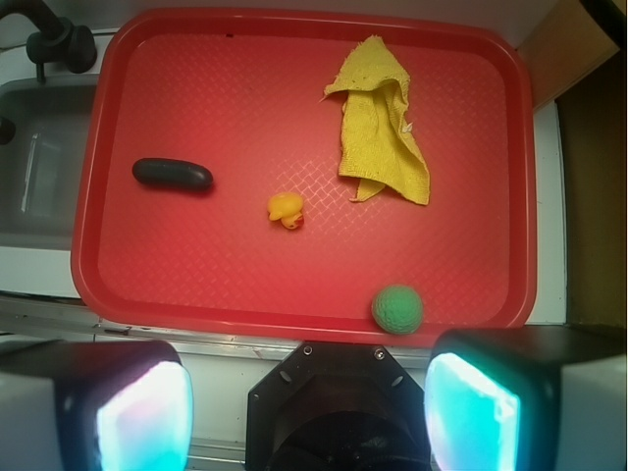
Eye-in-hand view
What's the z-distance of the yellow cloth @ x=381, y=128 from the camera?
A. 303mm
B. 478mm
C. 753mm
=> A.
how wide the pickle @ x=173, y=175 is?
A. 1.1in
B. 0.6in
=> A.
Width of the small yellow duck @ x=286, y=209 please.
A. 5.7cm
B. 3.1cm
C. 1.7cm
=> B.
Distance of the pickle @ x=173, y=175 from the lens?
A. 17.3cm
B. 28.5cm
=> B.
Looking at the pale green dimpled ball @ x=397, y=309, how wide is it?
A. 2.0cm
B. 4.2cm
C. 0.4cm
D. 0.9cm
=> B.
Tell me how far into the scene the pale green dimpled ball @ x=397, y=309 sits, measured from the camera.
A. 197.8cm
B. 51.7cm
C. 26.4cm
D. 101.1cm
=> C.
